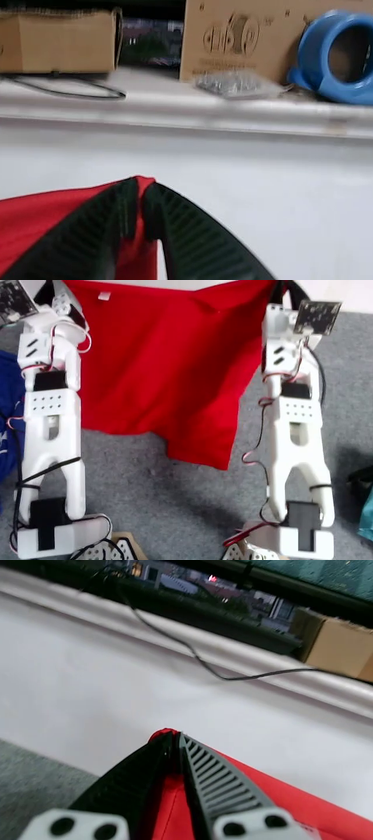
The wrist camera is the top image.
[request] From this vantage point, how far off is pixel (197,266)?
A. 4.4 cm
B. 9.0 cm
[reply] B
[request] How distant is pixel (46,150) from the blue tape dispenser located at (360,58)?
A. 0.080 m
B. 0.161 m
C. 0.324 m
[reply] C
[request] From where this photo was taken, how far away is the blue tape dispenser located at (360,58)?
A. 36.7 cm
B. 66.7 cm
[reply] A
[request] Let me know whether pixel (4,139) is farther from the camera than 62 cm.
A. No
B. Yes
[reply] A
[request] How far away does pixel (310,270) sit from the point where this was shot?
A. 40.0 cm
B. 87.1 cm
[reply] A
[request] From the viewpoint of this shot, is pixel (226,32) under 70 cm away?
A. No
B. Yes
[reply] B
